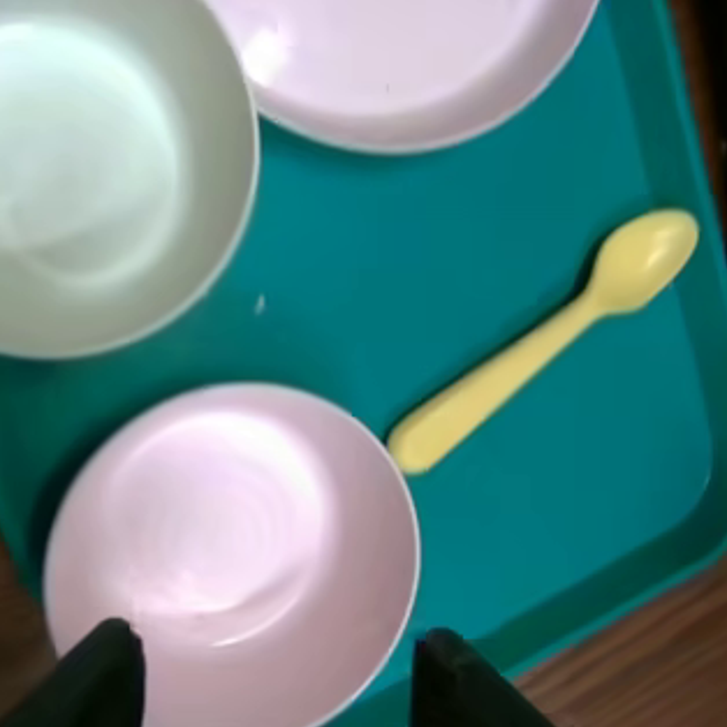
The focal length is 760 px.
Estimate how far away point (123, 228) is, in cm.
25.3
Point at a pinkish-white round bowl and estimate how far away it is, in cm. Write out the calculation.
Pixel: (230, 549)
Endpoints: (114, 436), (358, 693)
Size in pixels = sqrt((358 - 114)^2 + (693 - 436)^2) = 354 px
Physical size ≈ 11.8 cm
Depth = focal length * physical size / size in pixels = 760 * 11.8 / 354 = 25.3 cm
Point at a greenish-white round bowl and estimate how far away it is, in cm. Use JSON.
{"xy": [21, 160], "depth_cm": 24.2}
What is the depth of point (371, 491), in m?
0.259
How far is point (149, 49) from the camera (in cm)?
23.6
